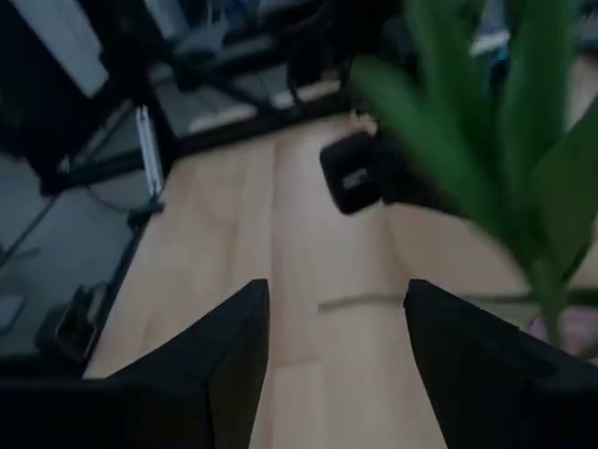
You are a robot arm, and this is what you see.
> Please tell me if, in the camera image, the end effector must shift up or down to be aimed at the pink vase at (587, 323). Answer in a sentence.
That's a move down.
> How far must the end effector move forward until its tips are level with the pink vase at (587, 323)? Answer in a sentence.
The pink vase at (587, 323) is 16.2 cm ahead.
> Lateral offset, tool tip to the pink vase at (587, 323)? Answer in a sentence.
It's 20.3 cm right.
